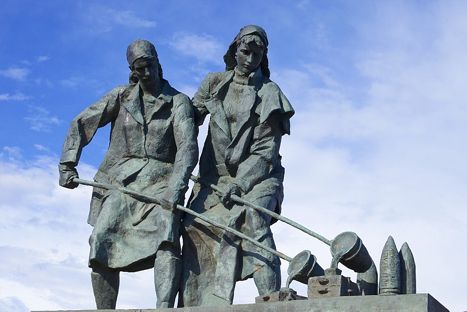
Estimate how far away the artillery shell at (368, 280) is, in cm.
814.8
